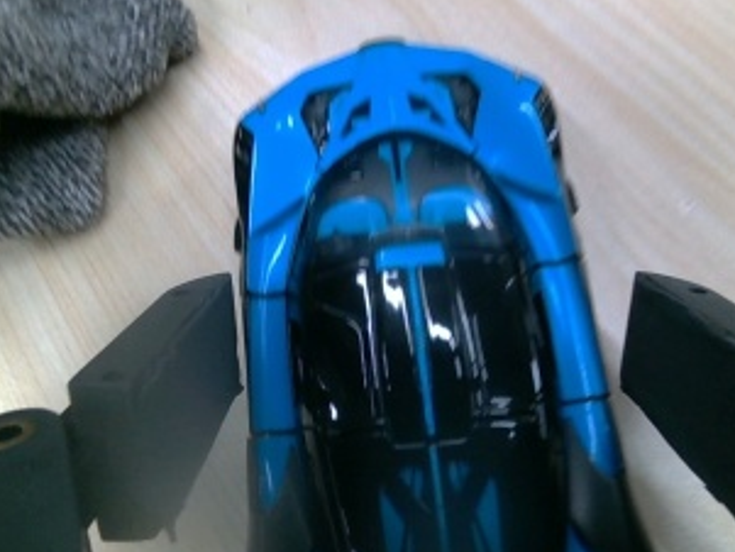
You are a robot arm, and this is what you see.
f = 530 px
Pixel (369, 181) has a depth from the camera of 10.3 cm.
From the camera's viewpoint, the farther of pixel (328, 238) and the blue toy car at (418, 308) is pixel (328, 238).
The distance from the camera to pixel (594, 152) is 12.7 cm.
